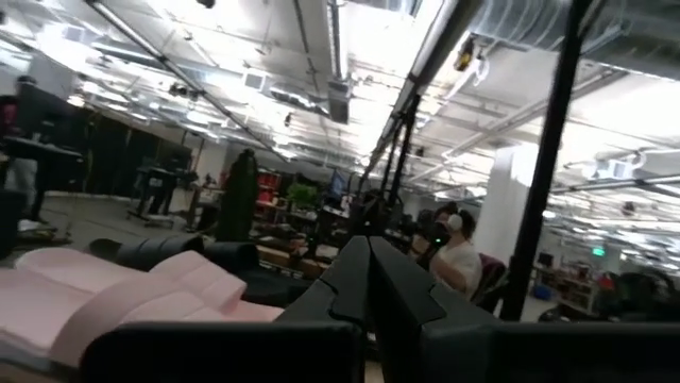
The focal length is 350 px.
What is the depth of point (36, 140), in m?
3.61
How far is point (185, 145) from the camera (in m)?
5.86
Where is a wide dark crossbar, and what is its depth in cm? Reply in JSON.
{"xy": [213, 351], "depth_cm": 3.5}
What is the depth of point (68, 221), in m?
4.31
